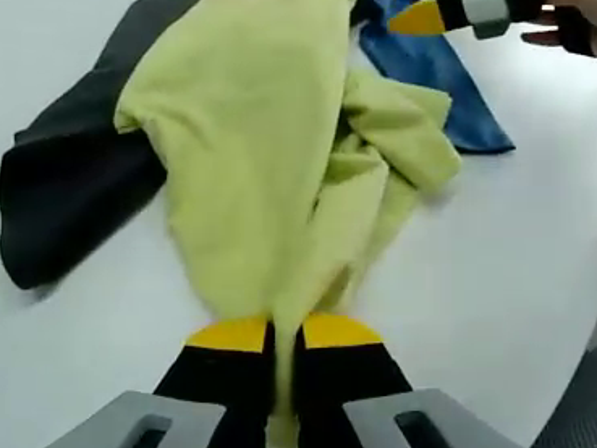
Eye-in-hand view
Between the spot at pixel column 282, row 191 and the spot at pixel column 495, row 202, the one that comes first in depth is the spot at pixel column 282, row 191.
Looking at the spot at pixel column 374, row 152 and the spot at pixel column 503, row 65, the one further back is the spot at pixel column 503, row 65.
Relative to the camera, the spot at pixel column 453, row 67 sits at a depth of 25.6 centimetres.
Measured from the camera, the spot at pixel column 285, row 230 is 15.3 centimetres away.
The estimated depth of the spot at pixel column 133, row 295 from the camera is 14.9 centimetres.
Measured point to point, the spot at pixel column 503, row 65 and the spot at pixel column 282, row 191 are 29.6 centimetres apart.
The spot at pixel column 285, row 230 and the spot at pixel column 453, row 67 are 22.3 centimetres apart.
